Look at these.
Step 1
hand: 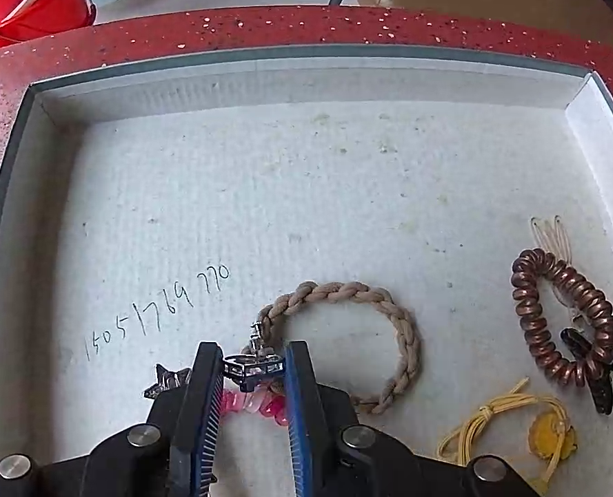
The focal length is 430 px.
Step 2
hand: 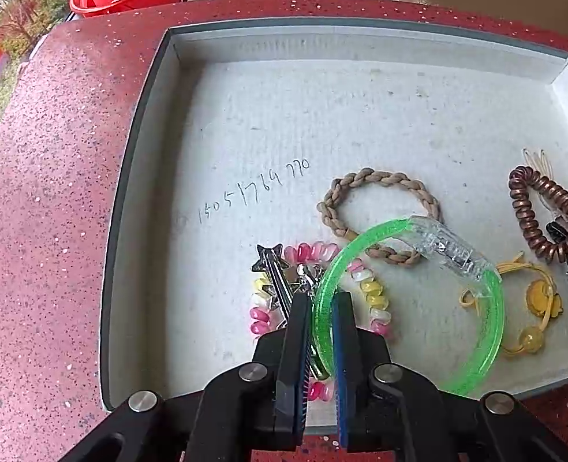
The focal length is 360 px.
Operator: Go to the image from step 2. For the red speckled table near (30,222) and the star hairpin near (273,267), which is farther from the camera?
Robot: red speckled table
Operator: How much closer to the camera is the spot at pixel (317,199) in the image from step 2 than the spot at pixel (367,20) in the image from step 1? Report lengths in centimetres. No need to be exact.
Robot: 5
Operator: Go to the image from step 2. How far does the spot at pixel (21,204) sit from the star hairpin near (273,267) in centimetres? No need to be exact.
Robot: 18
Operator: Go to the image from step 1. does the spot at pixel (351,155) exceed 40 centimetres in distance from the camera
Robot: nope
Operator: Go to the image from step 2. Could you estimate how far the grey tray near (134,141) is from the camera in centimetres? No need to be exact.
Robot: 16
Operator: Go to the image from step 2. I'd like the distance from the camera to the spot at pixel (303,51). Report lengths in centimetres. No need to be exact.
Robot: 20
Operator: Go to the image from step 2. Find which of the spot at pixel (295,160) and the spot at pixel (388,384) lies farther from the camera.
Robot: spot at pixel (295,160)
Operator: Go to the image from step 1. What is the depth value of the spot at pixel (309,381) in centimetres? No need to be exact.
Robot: 10
